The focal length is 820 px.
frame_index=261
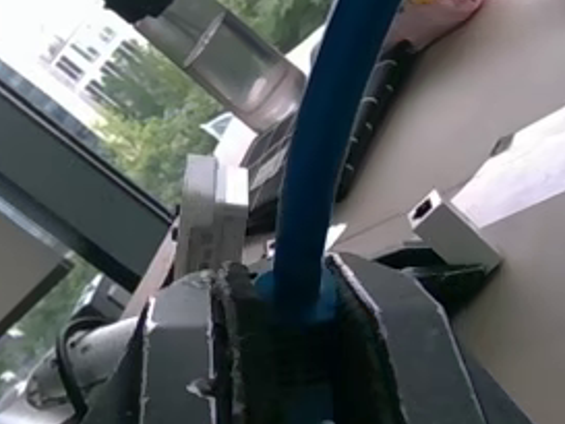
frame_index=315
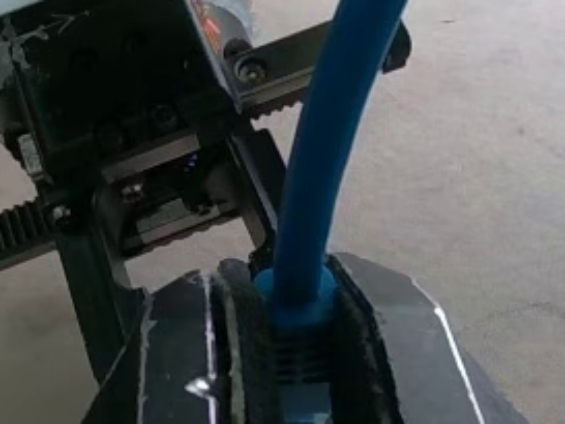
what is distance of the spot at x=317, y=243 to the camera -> 7.9 cm
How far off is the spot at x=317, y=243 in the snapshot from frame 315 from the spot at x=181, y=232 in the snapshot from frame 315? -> 9.3 cm
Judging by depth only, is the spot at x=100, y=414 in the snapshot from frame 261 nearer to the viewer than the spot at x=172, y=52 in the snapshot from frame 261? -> Yes
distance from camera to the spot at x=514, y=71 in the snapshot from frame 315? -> 24.4 cm
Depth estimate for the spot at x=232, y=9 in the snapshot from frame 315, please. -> 15.8 cm
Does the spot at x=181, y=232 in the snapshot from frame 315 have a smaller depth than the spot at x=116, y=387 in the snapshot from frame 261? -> No
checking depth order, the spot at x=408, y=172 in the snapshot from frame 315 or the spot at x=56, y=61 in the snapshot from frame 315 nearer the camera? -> The spot at x=56, y=61 in the snapshot from frame 315
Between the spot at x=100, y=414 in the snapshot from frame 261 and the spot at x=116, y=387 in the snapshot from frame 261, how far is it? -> 0.4 cm
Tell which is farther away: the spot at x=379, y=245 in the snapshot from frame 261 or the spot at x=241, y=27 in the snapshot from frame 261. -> The spot at x=241, y=27 in the snapshot from frame 261
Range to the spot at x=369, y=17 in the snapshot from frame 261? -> 7.1 cm
